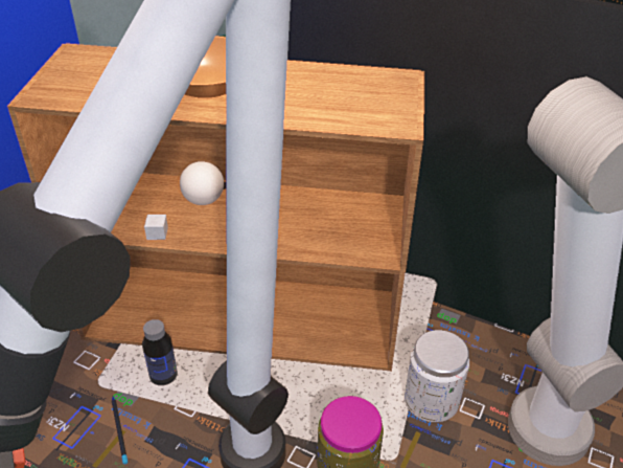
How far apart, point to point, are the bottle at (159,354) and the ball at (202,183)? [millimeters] 264 millimetres.
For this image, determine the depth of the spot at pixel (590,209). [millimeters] 687 millimetres.
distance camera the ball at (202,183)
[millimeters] 1041 millimetres.
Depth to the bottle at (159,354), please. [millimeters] 1055 millimetres.
